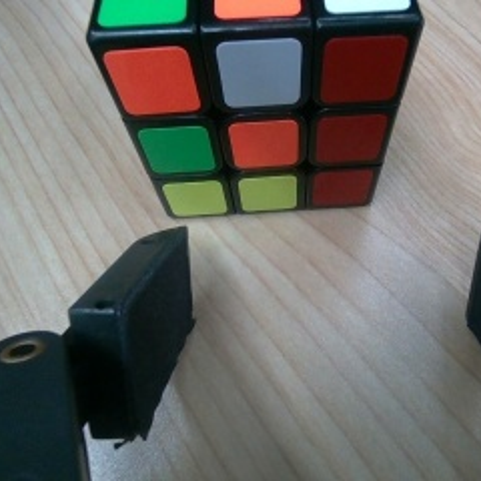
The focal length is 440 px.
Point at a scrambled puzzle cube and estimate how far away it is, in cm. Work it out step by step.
Location: (257, 85)
Opposite edges: (119, 108), (397, 108)
Span in the image = 397 − 119 = 278 px
True span ≈ 4.9 cm
Depth = focal length × true span / span in the image = 440 × 4.9 / 278 = 7.8 cm
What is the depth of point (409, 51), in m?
0.068
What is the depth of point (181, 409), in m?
0.094
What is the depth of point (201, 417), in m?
0.093
